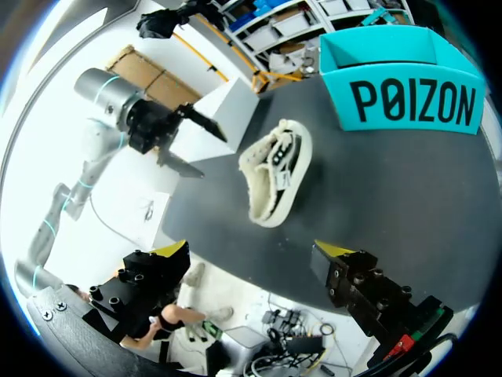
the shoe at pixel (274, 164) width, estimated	138 mm
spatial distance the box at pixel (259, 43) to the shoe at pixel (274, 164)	2372 mm
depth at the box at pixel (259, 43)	1674 mm
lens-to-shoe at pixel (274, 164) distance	304 mm
